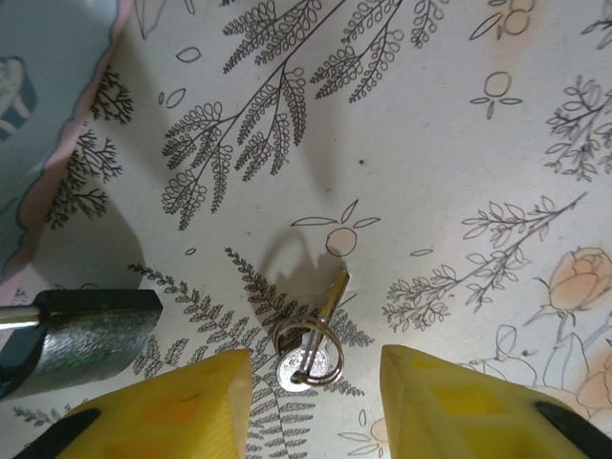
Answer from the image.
gripper tip distance to the padlock: 5.6cm
TCP line-up move for the key: right: 0.1cm and up: 0.2cm
the key offset from fingertips along pointing direction: 1.1cm
